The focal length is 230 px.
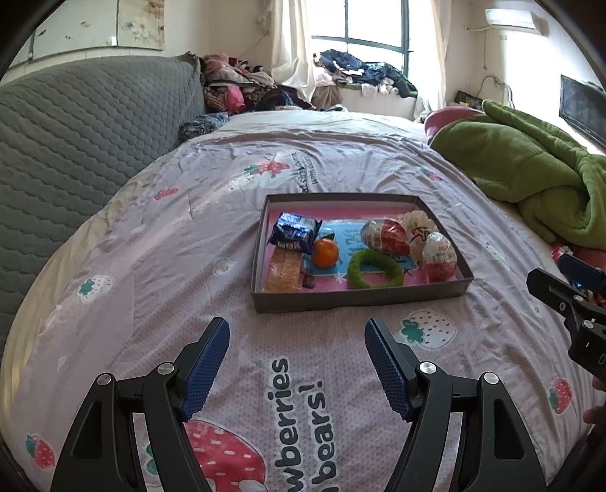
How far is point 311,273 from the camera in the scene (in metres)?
0.319

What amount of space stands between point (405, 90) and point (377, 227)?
9.499 feet

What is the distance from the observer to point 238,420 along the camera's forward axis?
0.177 m

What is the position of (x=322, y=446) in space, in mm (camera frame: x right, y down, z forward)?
(20, 164, 156)

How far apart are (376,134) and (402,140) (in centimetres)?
12.1

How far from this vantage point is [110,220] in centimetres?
43.6

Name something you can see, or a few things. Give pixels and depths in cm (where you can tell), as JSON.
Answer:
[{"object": "wrapped cracker pack", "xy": [284, 271], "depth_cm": 28.6}, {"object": "shallow grey tray", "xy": [360, 297], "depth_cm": 26.4}, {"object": "green ring", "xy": [375, 269]}, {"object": "cream hair scrunchie", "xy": [417, 223], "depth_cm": 32.2}, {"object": "grey quilted headboard", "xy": [76, 133]}, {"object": "blue snack packet", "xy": [294, 232], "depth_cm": 29.6}]

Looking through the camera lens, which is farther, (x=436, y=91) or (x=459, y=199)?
(x=436, y=91)

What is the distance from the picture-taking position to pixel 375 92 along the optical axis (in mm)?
2136

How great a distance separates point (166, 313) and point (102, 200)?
0.595 m

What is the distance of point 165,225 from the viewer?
40.0 centimetres

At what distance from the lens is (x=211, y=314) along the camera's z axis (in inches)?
10.29

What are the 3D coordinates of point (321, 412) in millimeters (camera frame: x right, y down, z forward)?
(20, 143, 184)

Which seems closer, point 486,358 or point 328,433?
point 328,433

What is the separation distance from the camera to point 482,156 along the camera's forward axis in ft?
1.740

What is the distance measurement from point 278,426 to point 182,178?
60.9 centimetres

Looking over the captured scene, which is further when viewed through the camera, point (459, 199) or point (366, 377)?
point (459, 199)

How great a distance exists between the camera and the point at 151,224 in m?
0.403
